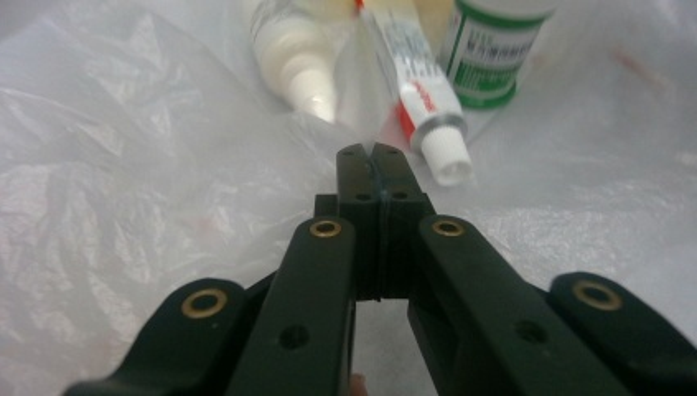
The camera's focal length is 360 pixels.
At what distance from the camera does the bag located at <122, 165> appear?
13.9 cm
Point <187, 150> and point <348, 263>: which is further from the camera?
point <187, 150>
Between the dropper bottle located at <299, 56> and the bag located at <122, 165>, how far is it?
8.8 cm
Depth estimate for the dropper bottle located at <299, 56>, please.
16.5 cm
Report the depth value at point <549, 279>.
11.8 cm
